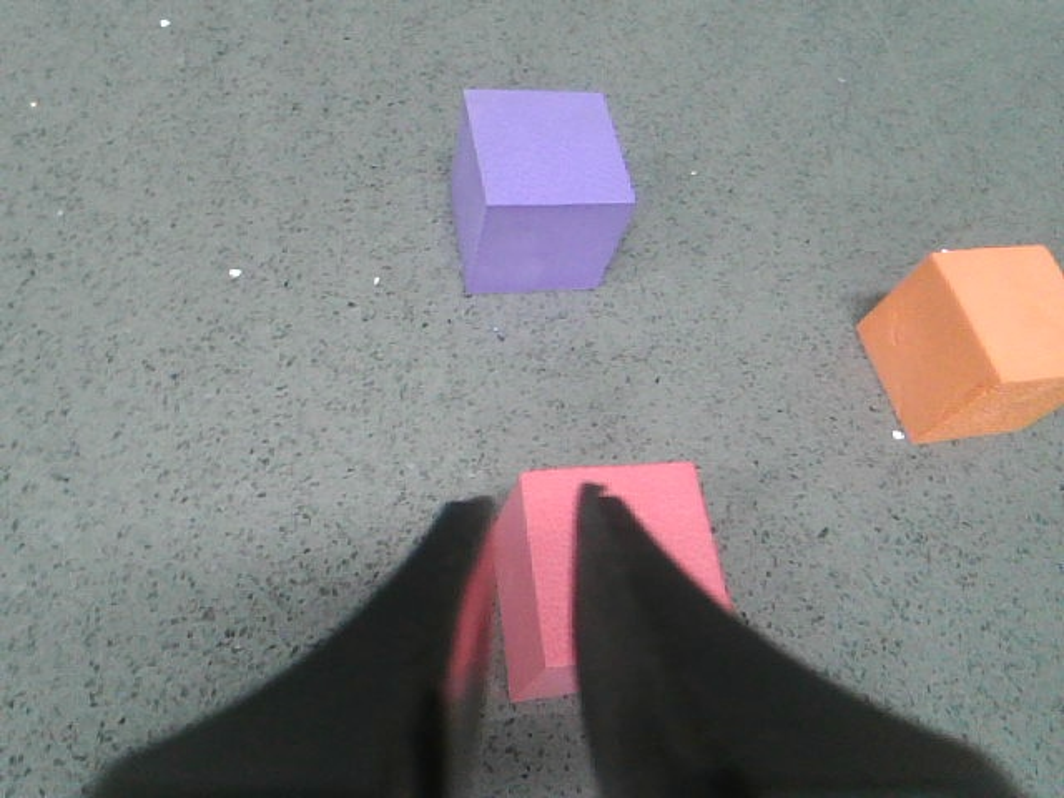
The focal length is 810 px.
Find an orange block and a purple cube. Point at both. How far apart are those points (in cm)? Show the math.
Orange block: pixel (961, 341), depth ≈ 32.4 cm
Purple cube: pixel (541, 187), depth ≈ 31.4 cm
Offset across the image ≈ 17.6 cm
Depth offset = 32.4 − 31.4 = 1.0 cm
Straight-line distance = √(offset across the image² + depth offset²) = √(17.6² + 1.0²) = 17.6 cm
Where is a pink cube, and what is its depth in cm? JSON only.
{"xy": [662, 494], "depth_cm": 25.8}
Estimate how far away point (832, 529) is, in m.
0.331
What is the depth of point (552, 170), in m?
0.319
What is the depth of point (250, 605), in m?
0.274
